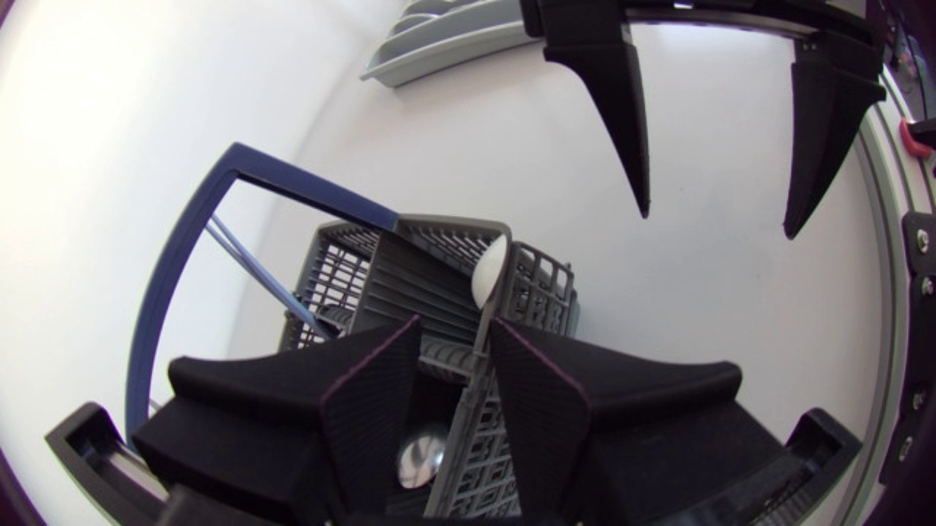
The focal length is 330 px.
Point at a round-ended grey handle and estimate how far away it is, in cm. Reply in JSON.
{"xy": [487, 273], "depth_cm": 12.4}
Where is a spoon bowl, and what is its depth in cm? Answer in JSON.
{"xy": [417, 456], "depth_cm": 11.4}
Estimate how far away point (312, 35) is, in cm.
67.1
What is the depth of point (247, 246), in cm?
60.2
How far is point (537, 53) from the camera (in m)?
0.336
